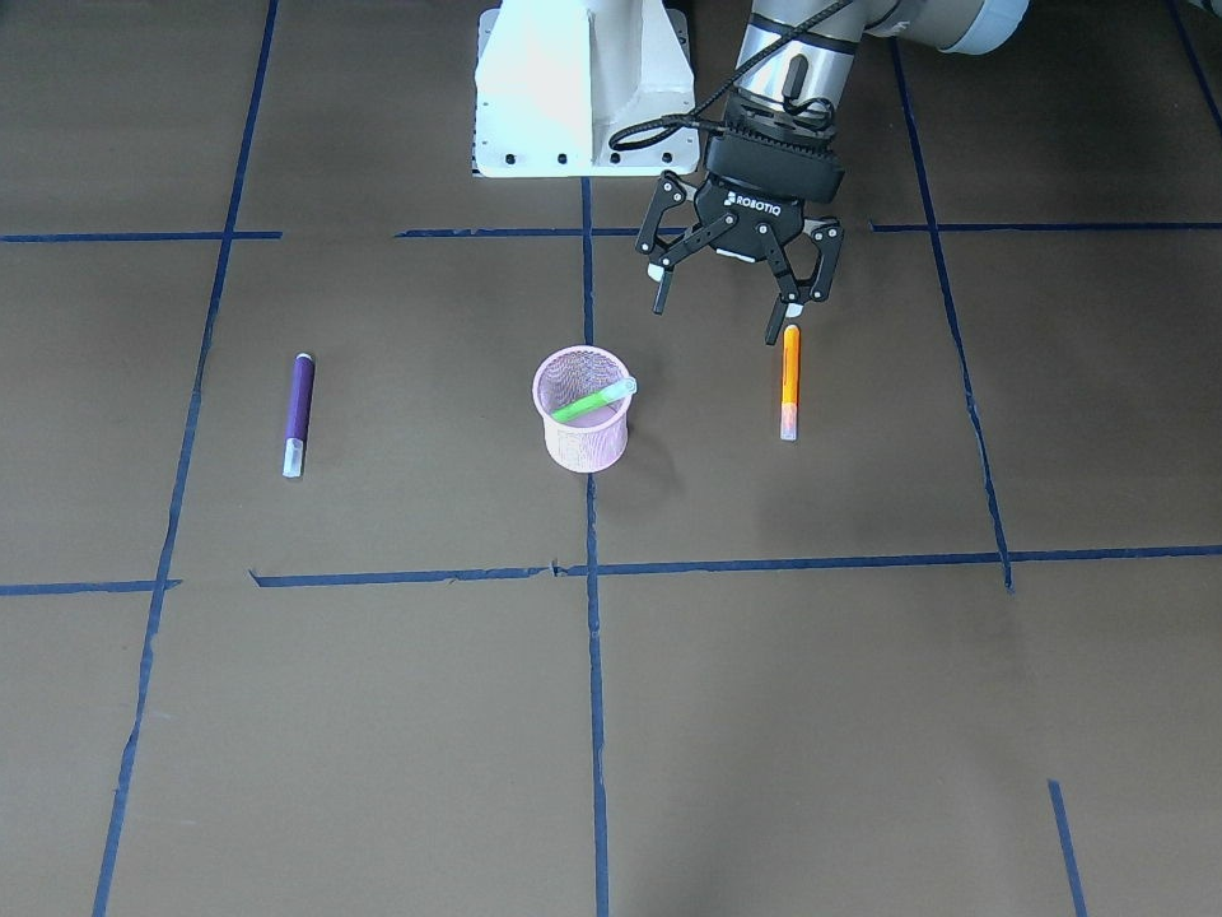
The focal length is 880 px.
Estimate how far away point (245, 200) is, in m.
0.992
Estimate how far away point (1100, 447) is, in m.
0.917
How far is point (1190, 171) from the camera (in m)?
1.072
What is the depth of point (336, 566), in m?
0.825
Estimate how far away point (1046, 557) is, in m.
0.861
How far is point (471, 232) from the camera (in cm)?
99.1
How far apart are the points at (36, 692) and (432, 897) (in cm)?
39.6
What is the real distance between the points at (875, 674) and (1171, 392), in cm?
46.4
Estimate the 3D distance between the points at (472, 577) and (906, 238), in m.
0.619
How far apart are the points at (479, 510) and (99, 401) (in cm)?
40.3
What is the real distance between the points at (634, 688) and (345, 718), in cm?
25.5
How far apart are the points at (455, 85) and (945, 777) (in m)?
0.944
